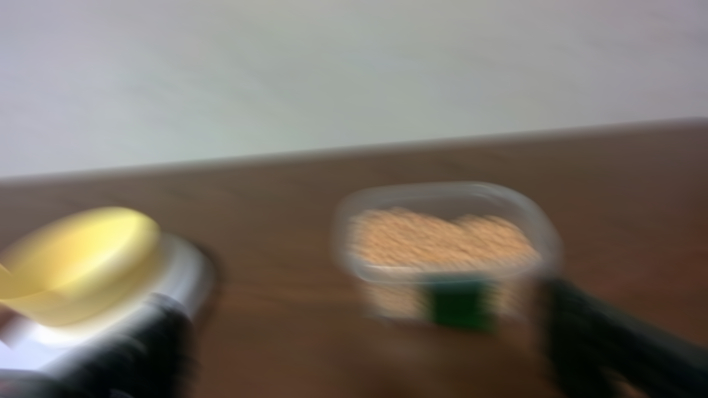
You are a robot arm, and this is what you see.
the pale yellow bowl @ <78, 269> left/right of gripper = Left.
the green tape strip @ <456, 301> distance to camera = 27 centimeters.
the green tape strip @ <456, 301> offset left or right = 8 centimeters to the right.
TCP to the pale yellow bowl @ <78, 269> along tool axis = 21 centimeters.
